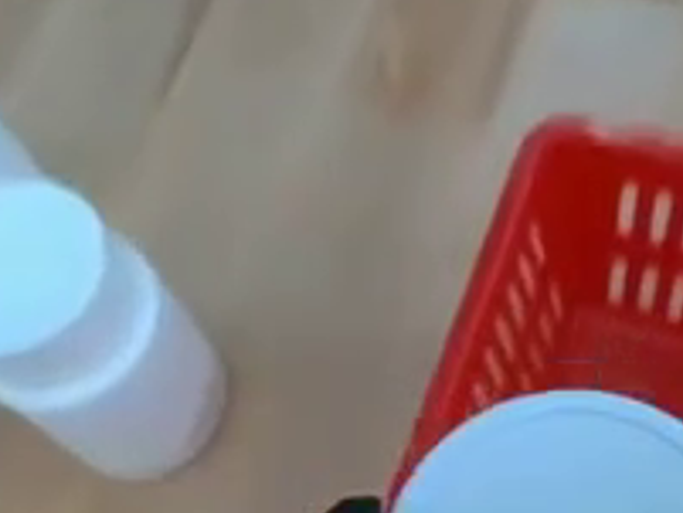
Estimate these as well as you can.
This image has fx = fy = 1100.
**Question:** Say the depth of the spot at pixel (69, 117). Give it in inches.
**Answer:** 12.3 in

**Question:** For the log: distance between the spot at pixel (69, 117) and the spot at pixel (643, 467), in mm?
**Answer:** 244 mm

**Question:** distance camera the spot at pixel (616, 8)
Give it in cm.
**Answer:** 29.7 cm

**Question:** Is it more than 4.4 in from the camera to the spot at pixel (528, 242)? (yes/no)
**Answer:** yes

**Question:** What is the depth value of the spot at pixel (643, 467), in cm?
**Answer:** 9.6 cm

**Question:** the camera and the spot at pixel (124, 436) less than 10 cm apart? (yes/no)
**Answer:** no

